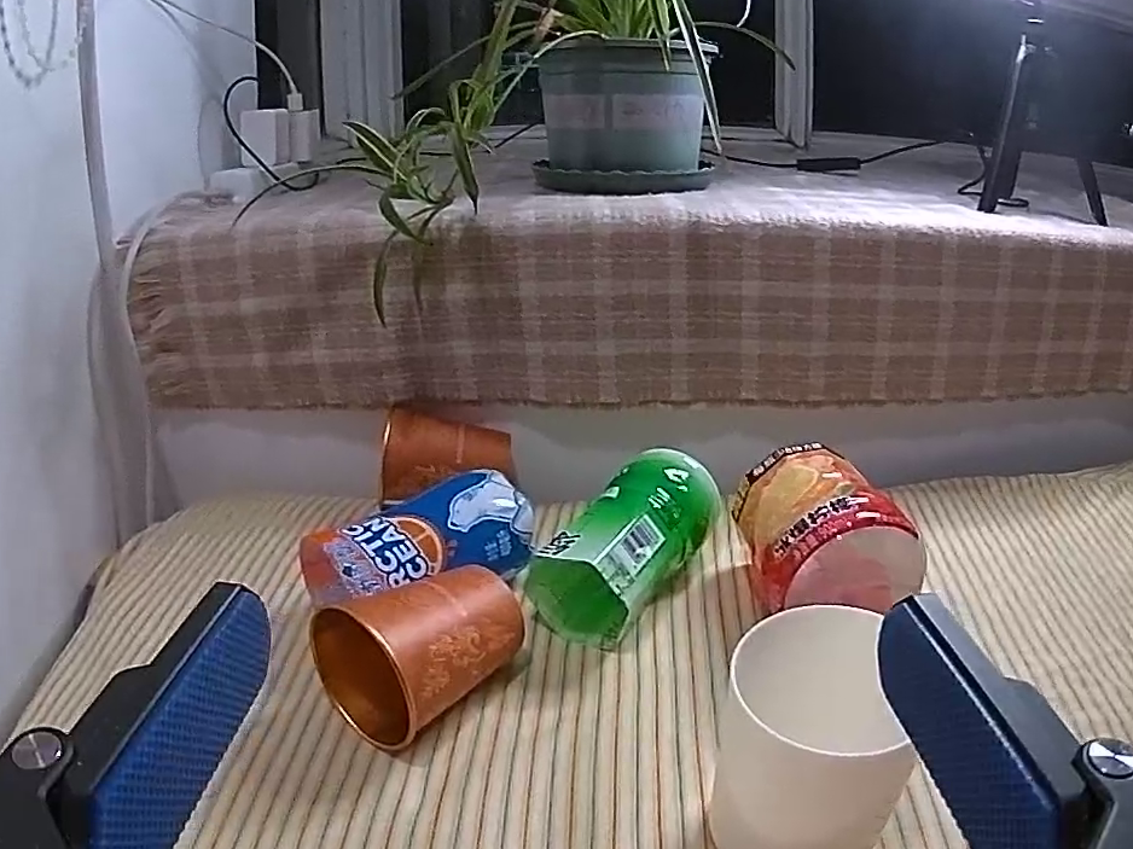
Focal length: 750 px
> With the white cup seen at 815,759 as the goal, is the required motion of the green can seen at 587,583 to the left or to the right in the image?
right
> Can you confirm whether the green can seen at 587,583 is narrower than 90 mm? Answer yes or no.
yes
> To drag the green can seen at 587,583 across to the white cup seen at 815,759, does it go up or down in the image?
down
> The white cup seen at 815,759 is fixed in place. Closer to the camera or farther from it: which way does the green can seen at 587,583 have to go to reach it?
closer
